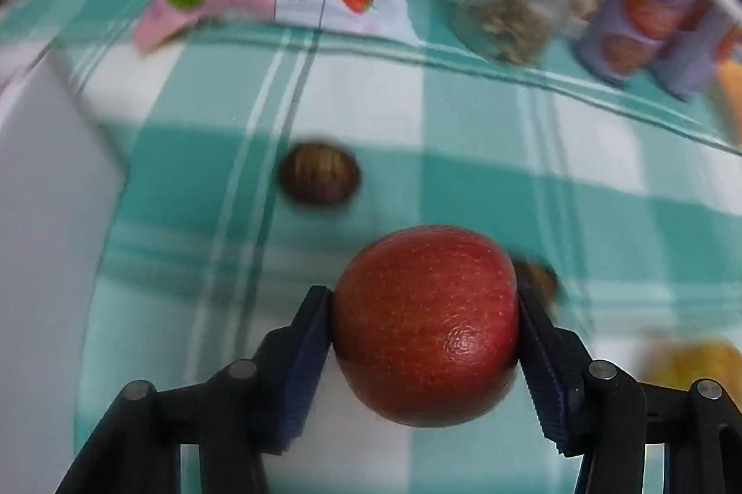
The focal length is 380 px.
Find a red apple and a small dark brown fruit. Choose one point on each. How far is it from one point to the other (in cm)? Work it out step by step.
Red apple: at (425, 326), depth ≈ 8.8 cm
Small dark brown fruit: at (318, 172), depth ≈ 17.8 cm
Gap in the image plane ≈ 6.5 cm
Depth gap = 17.8 − 8.8 = 9.0 cm
Distance = √(gap in the image plane² + depth gap²) = √(6.5² + 9.0²) = 11.1 cm
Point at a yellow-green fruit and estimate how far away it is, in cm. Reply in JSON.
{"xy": [698, 372], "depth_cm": 13.9}
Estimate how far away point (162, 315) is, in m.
0.146
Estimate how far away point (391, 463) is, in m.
0.137
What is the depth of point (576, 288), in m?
0.196
